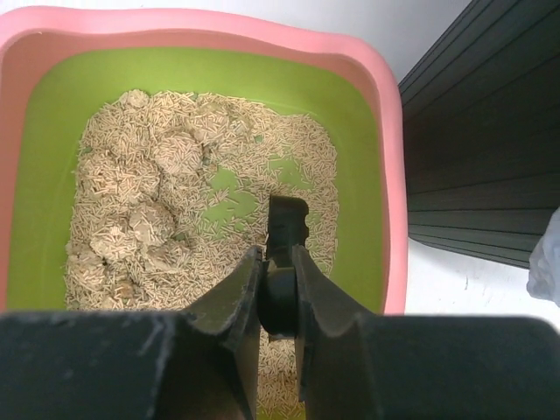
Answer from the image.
- Am I, at my fingertips, closer than 3.7 in to the litter box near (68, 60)?
- no
